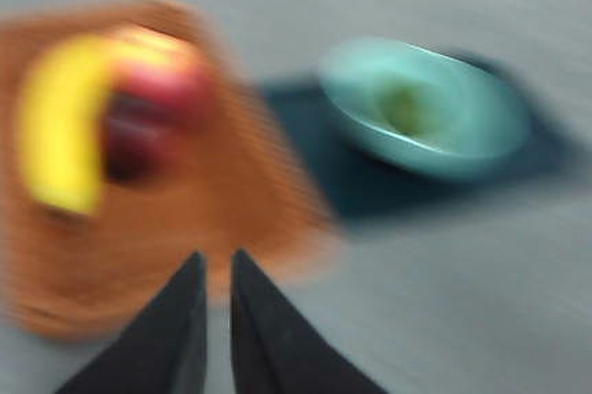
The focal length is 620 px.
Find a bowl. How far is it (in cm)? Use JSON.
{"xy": [430, 113], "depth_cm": 51.1}
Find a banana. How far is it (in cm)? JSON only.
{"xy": [69, 81], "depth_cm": 49.4}
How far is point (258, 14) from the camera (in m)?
0.68
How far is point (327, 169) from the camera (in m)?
0.51
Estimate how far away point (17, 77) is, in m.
0.53
